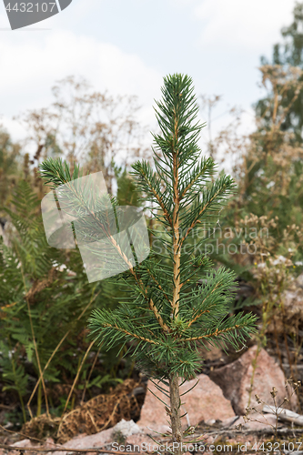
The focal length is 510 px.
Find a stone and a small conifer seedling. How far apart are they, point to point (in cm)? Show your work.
Stone: at (192, 404), depth: about 66.5 cm
Small conifer seedling: at (177, 259), depth: about 43.7 cm
Offset across the image: about 20.4 cm
Depth offset = 66.5 - 43.7 = 22.8 cm
Distance = sqrt(offset across the image^2 + depth offset^2) = sqrt(20.4^2 + 22.8^2) = 30.6 cm
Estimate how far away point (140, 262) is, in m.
0.429
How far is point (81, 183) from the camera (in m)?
0.413
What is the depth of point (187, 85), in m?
0.420
